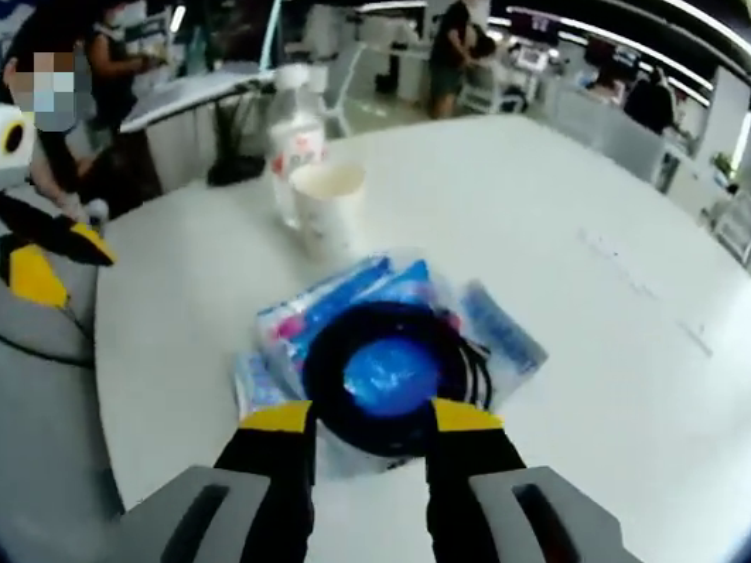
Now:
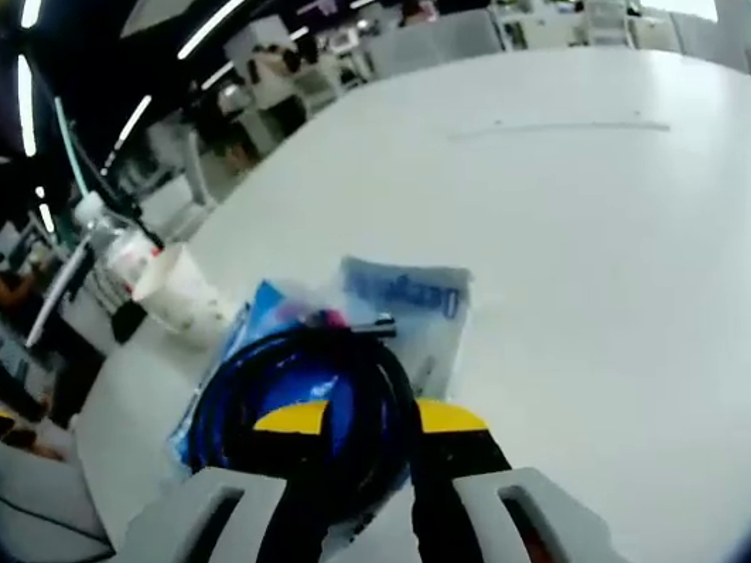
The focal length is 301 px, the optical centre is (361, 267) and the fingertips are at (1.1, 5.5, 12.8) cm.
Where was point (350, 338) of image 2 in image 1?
[464, 346]
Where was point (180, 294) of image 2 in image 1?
[339, 215]
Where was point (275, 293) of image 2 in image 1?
[425, 274]
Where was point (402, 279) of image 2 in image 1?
[508, 330]
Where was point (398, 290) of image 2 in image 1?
[500, 333]
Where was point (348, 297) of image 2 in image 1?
[463, 311]
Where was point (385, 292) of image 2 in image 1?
[492, 328]
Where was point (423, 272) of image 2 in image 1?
[523, 336]
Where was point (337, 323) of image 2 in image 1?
[456, 328]
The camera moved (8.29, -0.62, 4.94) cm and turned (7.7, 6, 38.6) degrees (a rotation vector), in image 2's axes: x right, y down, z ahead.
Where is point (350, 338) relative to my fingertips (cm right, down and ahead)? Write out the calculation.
Same point in image 1: (464, 346)
Lens distortion: too large to triangulate
Estimated depth ≈ 14.6 cm
Right of the camera = (x − centre x) × depth ÷ focal length = (350 − 361) × 14.6 ÷ 301 = -0.5 cm
Down from the camera = (y − centre y) × depth ÷ focal length = (338 − 267) × 14.6 ÷ 301 = 3.4 cm
Offset = (right, down, depth) − fingertips = (-0.5, 3.4, 14.6) − (1.1, 5.5, 12.8) = (-1.6, -2.1, 1.8) cm
Is that point where the fingertips would close? no
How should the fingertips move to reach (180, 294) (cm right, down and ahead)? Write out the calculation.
Same point in image 1: (339, 215)
Lens distortion: too large to triangulate
Estimated depth ≈ 20.3 cm
Right of the camera ≈ -14.1 cm
Down from the camera ≈ 2.1 cm
Offset = (right, down, depth) − fingertips = (-14.1, 2.1, 20.3) − (1.1, 5.5, 12.8) = (-15.2, -3.4, 7.5) cm
Is that point where the fingertips would close? no
